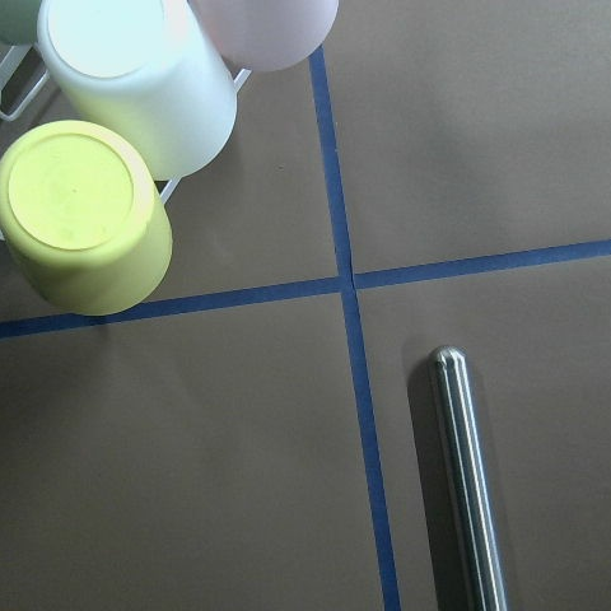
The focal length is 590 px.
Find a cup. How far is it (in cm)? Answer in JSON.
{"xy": [82, 215], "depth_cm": 21.5}
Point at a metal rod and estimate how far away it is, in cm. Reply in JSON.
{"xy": [452, 381], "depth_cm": 35.1}
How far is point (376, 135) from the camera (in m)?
0.37
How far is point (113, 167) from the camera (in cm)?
21.9
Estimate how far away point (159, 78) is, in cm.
22.4
